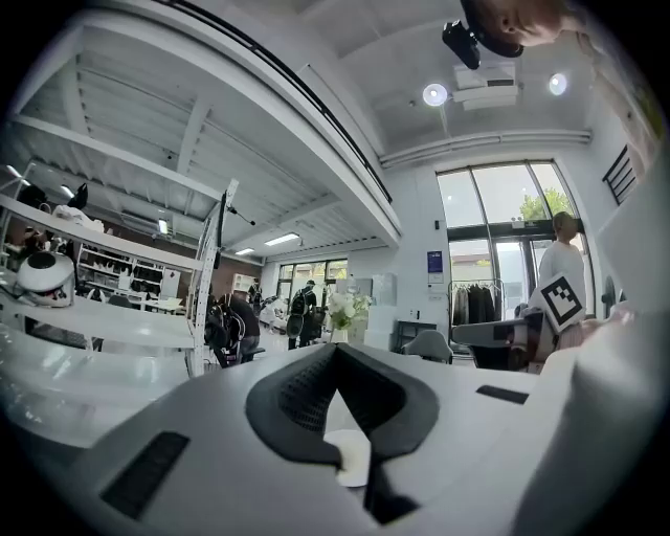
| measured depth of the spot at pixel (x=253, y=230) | 12.5 feet. |
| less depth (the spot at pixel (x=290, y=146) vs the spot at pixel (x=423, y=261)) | The spot at pixel (x=290, y=146). |
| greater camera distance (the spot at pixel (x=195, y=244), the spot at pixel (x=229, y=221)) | The spot at pixel (x=195, y=244). |
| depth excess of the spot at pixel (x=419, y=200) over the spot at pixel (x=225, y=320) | 6.6 feet. |
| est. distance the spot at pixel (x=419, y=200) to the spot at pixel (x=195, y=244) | 22.0 feet. |
